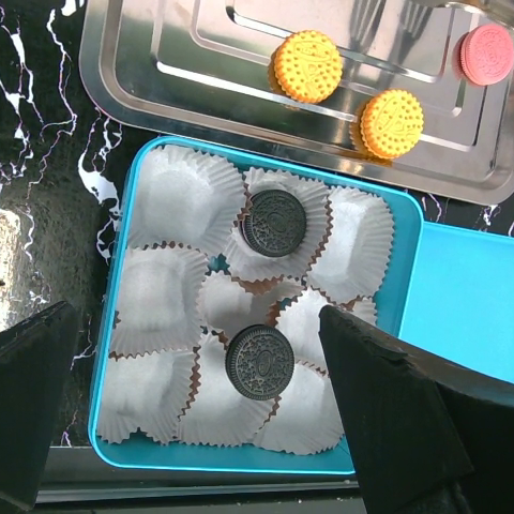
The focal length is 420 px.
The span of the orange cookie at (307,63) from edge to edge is 4.7 centimeters.
